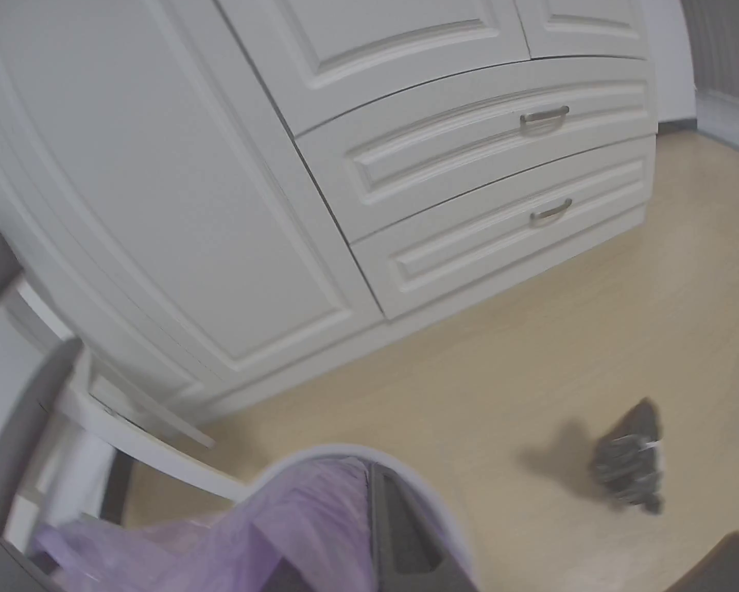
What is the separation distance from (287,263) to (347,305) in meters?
0.14

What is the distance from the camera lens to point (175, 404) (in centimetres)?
55.7

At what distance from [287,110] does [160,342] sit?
1.601 feet

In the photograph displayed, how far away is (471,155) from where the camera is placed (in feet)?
1.30

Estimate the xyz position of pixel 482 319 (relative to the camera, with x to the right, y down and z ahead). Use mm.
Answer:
(245, 48, 552)

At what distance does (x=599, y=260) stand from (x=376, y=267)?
55.2cm

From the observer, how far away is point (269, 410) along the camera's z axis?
0.59 m

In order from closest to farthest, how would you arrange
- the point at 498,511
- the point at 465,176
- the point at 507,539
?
the point at 507,539 < the point at 498,511 < the point at 465,176

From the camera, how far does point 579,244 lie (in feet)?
1.82

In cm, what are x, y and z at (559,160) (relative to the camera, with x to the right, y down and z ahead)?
(35.4, -26.4, 42.2)

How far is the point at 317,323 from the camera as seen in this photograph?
52.1cm

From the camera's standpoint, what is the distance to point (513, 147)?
1.303 feet

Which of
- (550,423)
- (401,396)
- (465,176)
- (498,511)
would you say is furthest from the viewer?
(401,396)

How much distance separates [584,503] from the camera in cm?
23.4

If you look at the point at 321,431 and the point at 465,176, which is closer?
the point at 465,176

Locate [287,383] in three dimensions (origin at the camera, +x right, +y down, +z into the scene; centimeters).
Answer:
(-19.9, 20.9, 60.5)

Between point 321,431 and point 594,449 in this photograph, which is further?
point 321,431

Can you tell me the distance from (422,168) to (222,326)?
0.45 meters

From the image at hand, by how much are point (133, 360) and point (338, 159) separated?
592 millimetres

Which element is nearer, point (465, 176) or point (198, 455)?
point (465, 176)

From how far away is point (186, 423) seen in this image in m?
0.52

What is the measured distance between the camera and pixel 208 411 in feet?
1.98

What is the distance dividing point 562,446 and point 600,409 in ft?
0.30
